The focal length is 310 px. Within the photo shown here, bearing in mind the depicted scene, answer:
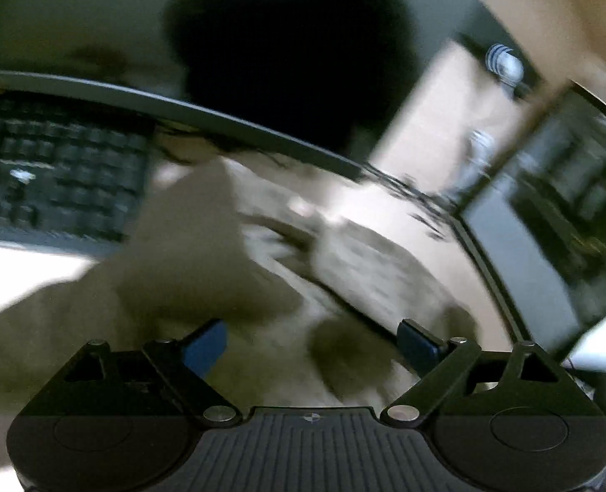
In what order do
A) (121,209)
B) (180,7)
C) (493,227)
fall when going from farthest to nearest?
1. (493,227)
2. (121,209)
3. (180,7)

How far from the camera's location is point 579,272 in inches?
13.66

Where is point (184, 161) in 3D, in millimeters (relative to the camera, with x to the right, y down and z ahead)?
(-133, -95, 327)

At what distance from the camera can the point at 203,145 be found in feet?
1.164

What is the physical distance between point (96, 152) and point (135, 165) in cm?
3.6

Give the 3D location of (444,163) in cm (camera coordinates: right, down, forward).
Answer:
(28.8, -17.0, 58.1)

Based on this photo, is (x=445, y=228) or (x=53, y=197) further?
(x=445, y=228)

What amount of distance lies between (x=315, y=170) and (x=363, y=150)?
193mm

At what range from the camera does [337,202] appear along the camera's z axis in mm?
434

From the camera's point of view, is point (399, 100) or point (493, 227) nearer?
point (399, 100)

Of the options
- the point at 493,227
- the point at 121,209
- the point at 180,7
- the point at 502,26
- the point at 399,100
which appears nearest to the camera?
the point at 180,7

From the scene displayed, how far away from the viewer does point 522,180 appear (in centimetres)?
47.4

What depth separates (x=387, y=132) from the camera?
268 mm

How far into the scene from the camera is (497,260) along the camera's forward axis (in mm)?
497

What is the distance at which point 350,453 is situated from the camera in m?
0.049

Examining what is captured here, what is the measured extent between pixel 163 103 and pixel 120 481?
23.2 cm

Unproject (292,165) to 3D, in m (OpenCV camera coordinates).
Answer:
(-0.015, -0.115, 0.437)

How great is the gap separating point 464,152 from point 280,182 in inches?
16.38

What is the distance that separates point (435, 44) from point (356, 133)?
4.40 inches

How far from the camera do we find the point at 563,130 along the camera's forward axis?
389mm

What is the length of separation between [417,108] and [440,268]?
27.5 cm

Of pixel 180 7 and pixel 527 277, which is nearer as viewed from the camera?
pixel 180 7

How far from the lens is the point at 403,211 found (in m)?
0.531
